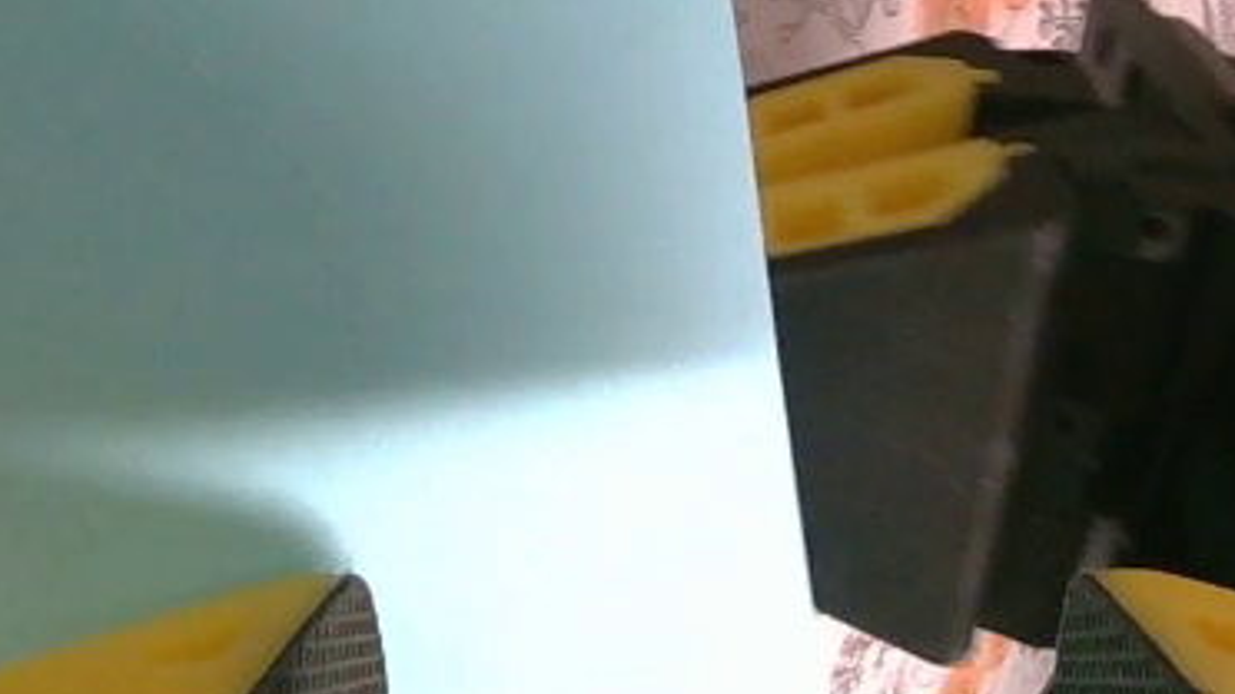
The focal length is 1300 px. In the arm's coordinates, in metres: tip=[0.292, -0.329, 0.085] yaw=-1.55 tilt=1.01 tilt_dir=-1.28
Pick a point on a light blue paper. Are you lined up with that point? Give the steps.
Light blue paper: pixel (187, 147)
Going straight down, the gripper lands at: (551, 571)
Error right in the image ≈ -0.020 m
Error up in the image ≈ 0.037 m
Image right, in the arm's axes = (cos(yaw), sin(yaw)) = (cos(-1.55), sin(-1.55)) = (0.021, -1.000)
Image up, in the arm's axes = (-sin(yaw), cos(yaw)) = (1.000, 0.021)
Move = error right * image right + error up * image up = -0.020 * (0.021, -1.000) + 0.037 * (1.000, 0.021) = (0.037, 0.021) m
Goal = tip + move = (0.292, -0.329) + (0.037, 0.021) = (0.329, -0.308) m
Distance to move = sqrt(0.037^2 + 0.021^2) = 0.043 m
Lined up (within 0.02 m)? 0.043 >= 0.02, so no
